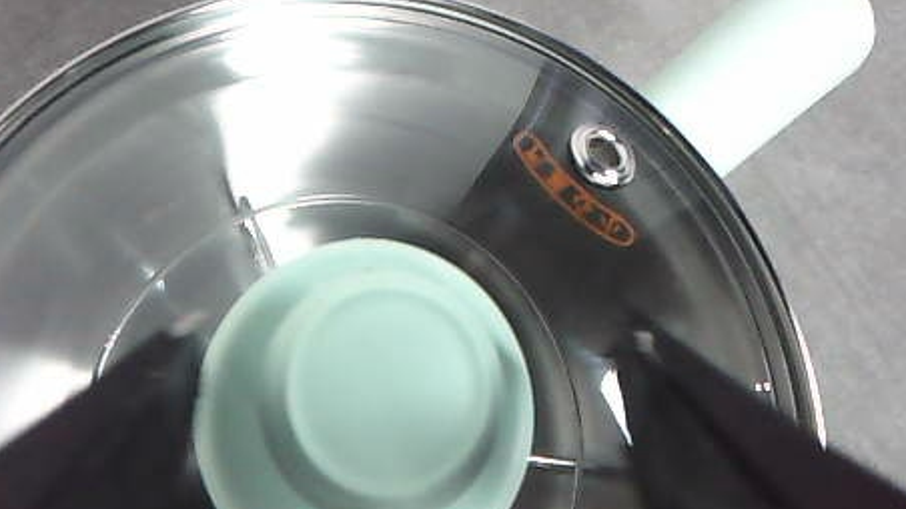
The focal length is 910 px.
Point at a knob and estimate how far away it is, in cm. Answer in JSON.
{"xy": [363, 413], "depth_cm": 10.9}
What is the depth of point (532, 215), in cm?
20.3
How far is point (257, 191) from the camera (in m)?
0.209
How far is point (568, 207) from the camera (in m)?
0.198
